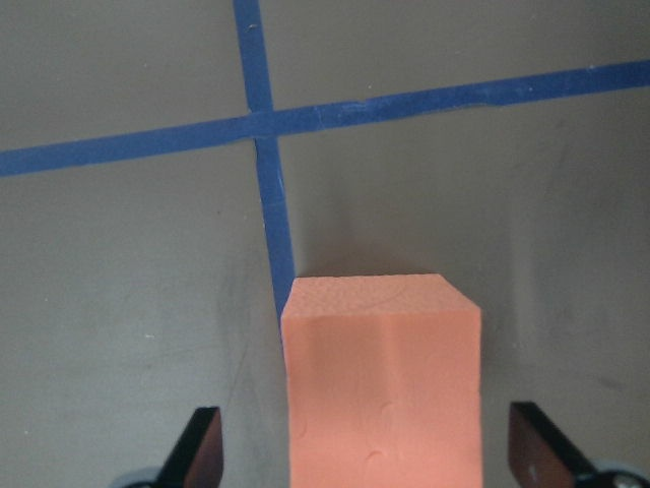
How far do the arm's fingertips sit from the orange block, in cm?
3.7 centimeters

